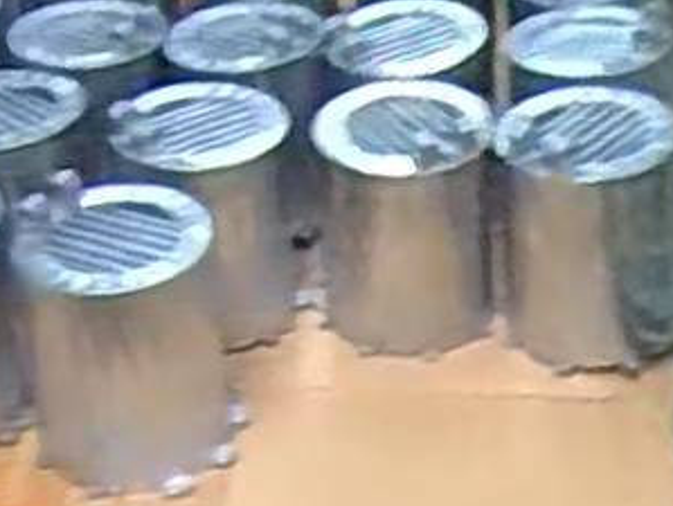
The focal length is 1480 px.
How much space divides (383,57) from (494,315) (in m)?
0.150

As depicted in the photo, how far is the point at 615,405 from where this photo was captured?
2.423 ft

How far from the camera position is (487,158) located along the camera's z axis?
0.724 m

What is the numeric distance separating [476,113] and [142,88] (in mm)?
180

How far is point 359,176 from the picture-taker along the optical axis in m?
0.705

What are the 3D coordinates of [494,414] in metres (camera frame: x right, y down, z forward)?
(0.078, 0.080, 0.745)

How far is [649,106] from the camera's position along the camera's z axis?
747 millimetres

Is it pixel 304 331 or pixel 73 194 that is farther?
pixel 304 331

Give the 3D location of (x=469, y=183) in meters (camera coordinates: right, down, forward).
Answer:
(0.064, -0.034, 0.712)

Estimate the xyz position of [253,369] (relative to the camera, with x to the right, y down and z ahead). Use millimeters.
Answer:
(-43, 60, 761)

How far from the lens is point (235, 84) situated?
2.544ft

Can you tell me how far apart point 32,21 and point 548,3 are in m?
0.296

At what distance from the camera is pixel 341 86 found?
0.774 metres

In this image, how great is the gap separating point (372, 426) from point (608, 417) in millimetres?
116

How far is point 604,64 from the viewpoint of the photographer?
30.58 inches

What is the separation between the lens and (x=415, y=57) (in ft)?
2.615

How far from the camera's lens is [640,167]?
69.0cm

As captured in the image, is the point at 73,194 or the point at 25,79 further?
the point at 25,79

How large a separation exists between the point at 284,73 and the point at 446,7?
112 millimetres

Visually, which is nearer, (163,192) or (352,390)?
(163,192)

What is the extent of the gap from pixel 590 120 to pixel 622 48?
2.59 inches
